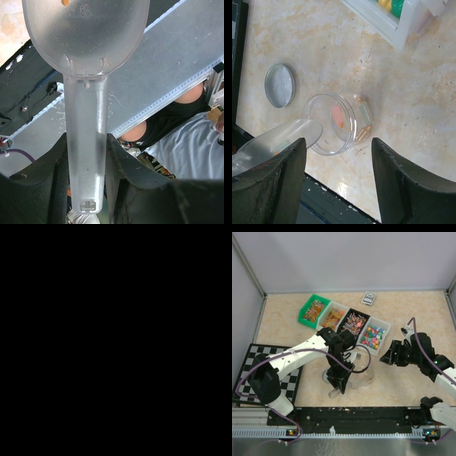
how far away is the surface at (161, 101) from the surface at (109, 179) -> 582 mm
Using depth, how far is the surface at (16, 151) from the surface at (218, 83)? -> 716 mm
In terms of depth, which comes first from the camera: the surface at (32, 117) or the surface at (109, 179)? -> The surface at (109, 179)
Camera-to-surface at (218, 83) range? -> 771 mm
Which has the larger distance to the camera, the surface at (29, 10) or the surface at (161, 101)? -> The surface at (161, 101)
